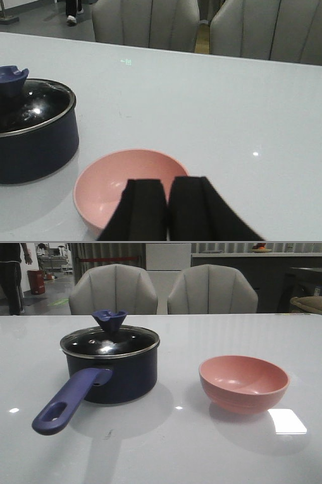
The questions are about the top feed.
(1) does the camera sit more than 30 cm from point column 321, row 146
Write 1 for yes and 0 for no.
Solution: 1
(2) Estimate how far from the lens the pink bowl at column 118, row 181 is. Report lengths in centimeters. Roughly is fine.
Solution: 40 cm.
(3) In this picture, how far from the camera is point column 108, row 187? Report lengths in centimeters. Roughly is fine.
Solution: 40 cm.
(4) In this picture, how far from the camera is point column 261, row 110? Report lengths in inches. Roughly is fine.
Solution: 24 in.
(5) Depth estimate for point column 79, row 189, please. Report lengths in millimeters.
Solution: 355 mm.
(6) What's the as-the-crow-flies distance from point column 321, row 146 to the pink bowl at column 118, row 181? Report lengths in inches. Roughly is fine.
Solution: 14 in.
